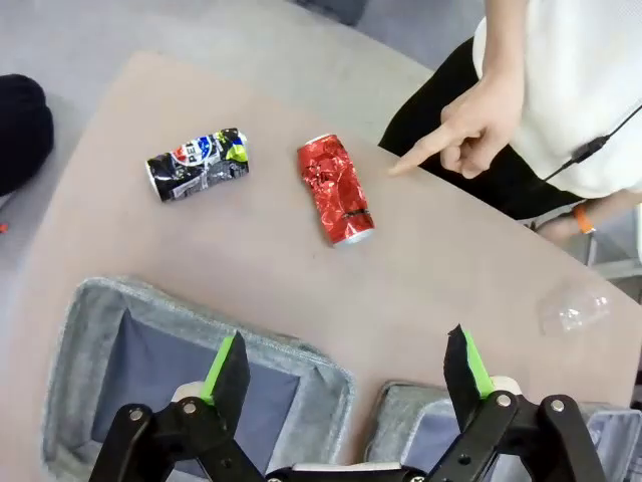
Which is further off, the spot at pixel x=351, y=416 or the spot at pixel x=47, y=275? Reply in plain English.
The spot at pixel x=351, y=416 is the more distant one.

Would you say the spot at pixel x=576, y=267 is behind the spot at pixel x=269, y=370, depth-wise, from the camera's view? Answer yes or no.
Yes

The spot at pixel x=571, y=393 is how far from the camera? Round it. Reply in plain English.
Maybe 21 inches.

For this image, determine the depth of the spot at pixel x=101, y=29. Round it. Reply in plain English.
Around 47 inches.

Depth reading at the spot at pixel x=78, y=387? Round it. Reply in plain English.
12 inches from the camera.

